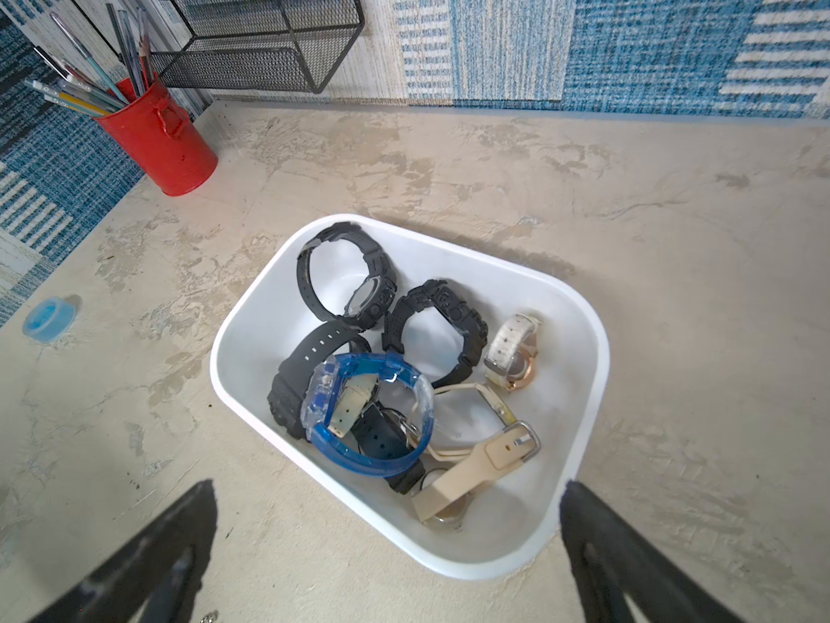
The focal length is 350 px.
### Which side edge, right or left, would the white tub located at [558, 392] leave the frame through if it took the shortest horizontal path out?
right

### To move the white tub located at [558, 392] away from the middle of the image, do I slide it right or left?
right

